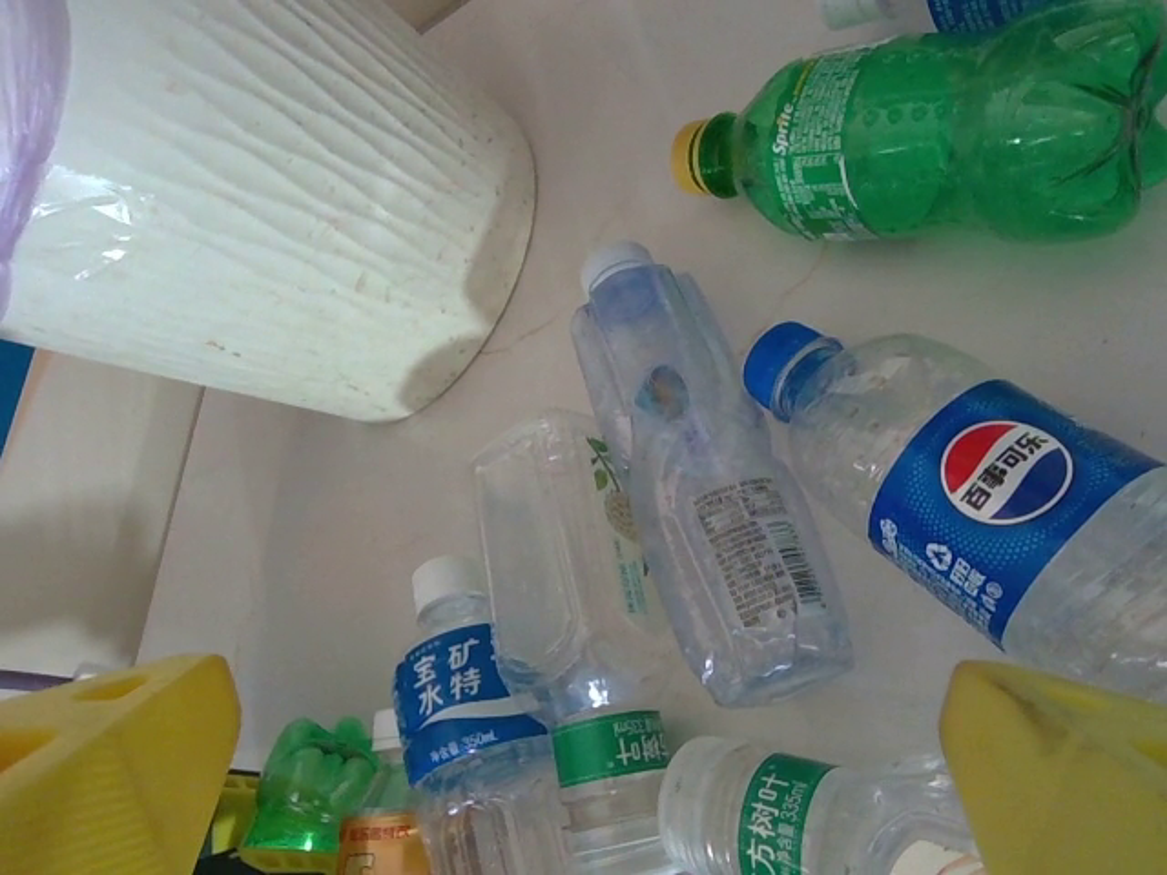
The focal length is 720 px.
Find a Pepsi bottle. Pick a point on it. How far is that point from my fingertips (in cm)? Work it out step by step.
Where the fingertips would meet: pixel (590, 693), depth ≈ 9.4 cm
Pepsi bottle: pixel (1027, 518), depth ≈ 15.7 cm
Forward = object depth − fingertip depth = 15.7 − 9.4 = 6.3 cm
Right of the fingertips ≈ 9.8 cm
Down from the fingertips ≈ -1.6 cm
Total distance = √(forward² + right² + down²) = √(6.3² + 9.8² + (-1.6)²) = 11.8 cm
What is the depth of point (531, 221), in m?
0.400
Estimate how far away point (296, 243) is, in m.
0.309
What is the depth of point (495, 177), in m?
0.378
